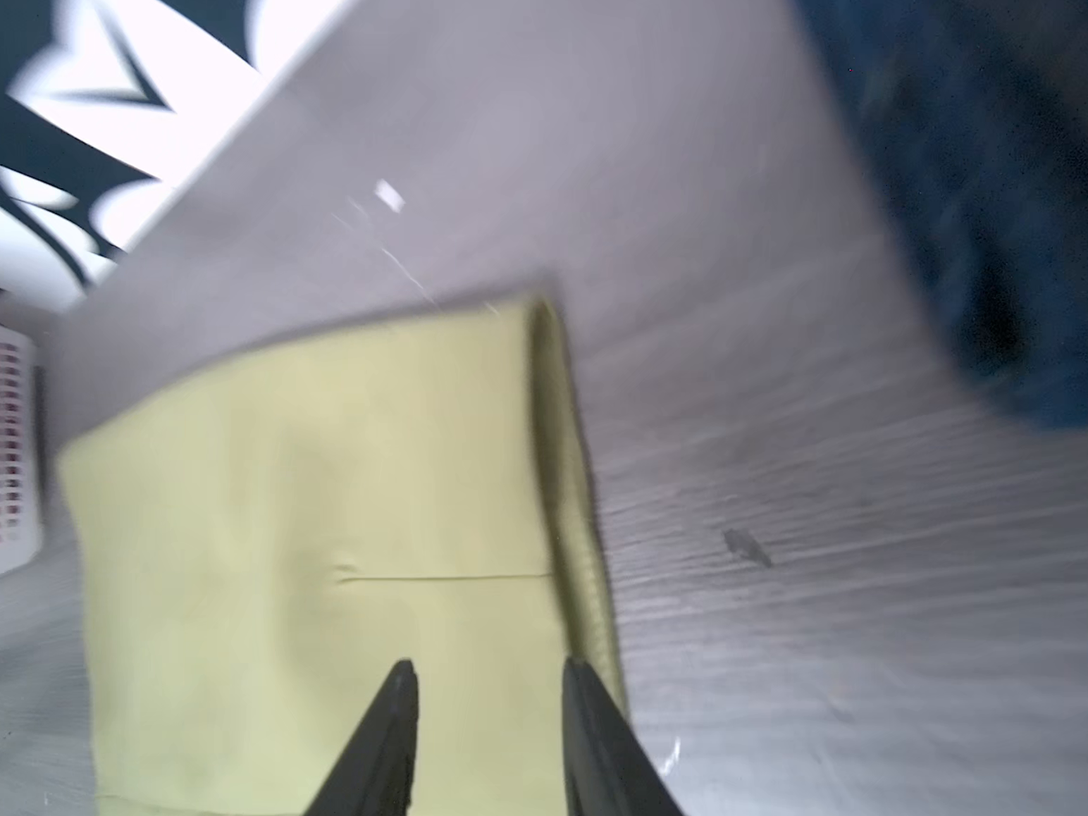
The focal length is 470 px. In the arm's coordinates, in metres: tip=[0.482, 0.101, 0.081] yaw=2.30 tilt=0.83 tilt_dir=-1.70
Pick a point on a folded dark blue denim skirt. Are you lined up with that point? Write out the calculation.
Folded dark blue denim skirt: pixel (1032, 206)
Going straight down, the gripper lands at: (602, 613)
Offset right in the image ≈ 0.092 m
Offset up in the image ≈ 0.083 m
Image right, in the arm's axes = (cos(yaw), sin(yaw)) = (cos(2.30), sin(2.30)) = (-0.666, 0.746)
Image up, in the arm's axes = (-sin(yaw), cos(yaw)) = (-0.746, -0.666)
Move = offset right × image right + offset up × image up = 0.092 × (-0.666, 0.746) + 0.083 × (-0.746, -0.666) = (-0.123, 0.013) m
Target = tip + move = (0.482, 0.101) + (-0.123, 0.013) = (0.359, 0.114) m
Distance to move = √((-0.123)² + 0.013²) = 0.124 m
Lined up (within 0.02 m)? 0.124 ≥ 0.02, so no
